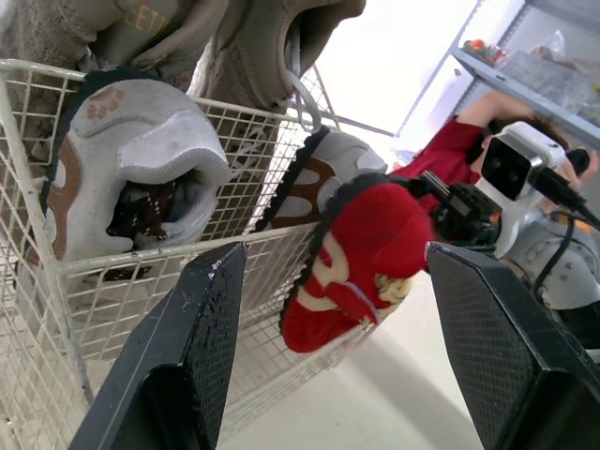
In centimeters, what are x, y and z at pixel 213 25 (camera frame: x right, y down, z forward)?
(-4.4, -9.8, 18.2)

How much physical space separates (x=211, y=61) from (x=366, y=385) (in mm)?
324

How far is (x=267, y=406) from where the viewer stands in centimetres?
29.5

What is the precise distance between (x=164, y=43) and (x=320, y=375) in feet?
0.991

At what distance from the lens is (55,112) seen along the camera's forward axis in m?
0.162

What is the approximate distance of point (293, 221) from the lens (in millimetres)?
292

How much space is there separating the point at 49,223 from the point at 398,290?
21.1 cm

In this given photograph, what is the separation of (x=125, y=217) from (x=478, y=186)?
10.32 inches

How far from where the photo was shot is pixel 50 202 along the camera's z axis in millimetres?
152

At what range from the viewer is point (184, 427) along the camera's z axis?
6.3cm

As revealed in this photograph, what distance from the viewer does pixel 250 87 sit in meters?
0.236

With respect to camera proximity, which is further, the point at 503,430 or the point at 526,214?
the point at 526,214

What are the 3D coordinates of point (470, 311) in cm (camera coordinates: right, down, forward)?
(3.6, 1.8, 7.8)

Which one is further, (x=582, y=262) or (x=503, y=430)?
(x=582, y=262)

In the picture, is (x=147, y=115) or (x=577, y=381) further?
(x=147, y=115)

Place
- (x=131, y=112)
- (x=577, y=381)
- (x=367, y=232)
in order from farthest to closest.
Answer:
(x=367, y=232)
(x=131, y=112)
(x=577, y=381)

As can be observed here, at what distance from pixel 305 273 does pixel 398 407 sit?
19.1 cm

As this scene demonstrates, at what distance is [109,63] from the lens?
163mm

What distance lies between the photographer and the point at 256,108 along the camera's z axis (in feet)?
0.805

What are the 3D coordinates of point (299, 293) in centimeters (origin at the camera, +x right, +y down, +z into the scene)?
(-0.2, 5.5, 29.7)

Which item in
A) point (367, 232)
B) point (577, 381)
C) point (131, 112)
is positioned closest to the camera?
point (577, 381)

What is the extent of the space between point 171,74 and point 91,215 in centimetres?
8.2

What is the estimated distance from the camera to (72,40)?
150 millimetres
